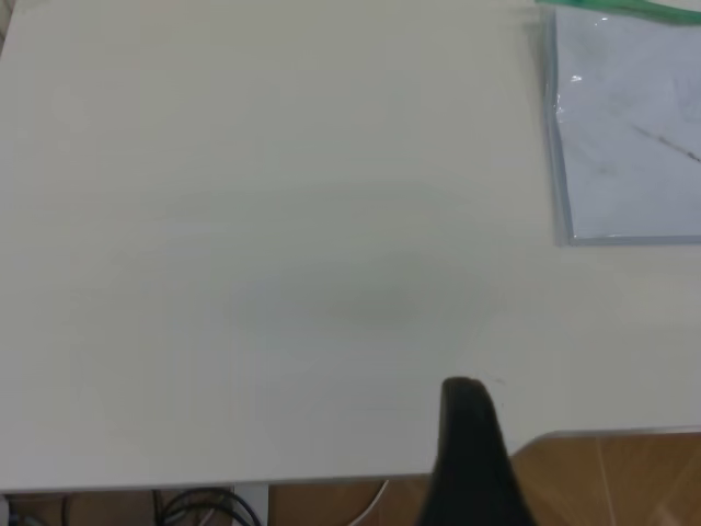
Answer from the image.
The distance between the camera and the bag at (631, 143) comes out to 22.1 inches.
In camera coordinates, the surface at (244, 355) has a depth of 18.8 inches.
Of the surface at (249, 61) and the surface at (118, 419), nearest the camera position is the surface at (118, 419).
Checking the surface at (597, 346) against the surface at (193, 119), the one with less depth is the surface at (597, 346).
